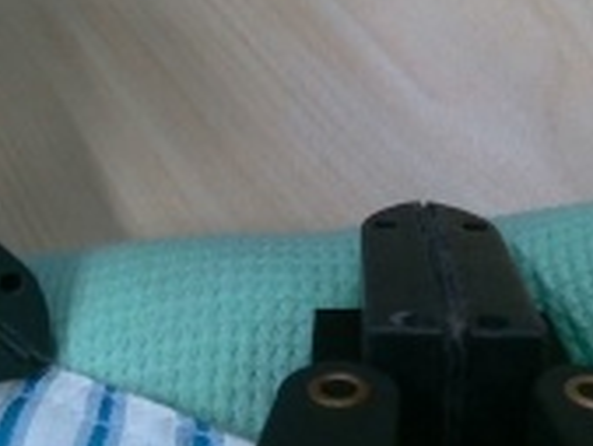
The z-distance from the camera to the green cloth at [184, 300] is 11.0 cm.
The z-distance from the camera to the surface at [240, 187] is 13.7 cm.
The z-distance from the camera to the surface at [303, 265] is 9.4 cm.
